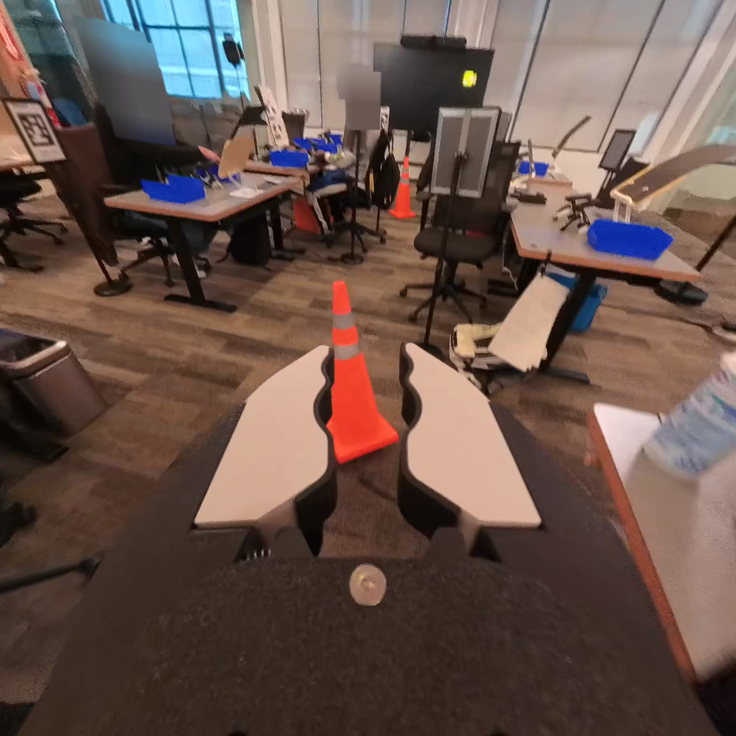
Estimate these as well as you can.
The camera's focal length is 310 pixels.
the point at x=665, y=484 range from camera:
49.5 cm.
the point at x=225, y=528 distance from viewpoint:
6.2 cm.
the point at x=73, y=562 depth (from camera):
103.0 cm.
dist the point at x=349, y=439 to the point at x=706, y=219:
677.5 cm.
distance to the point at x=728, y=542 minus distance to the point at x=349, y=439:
-90.0 cm.
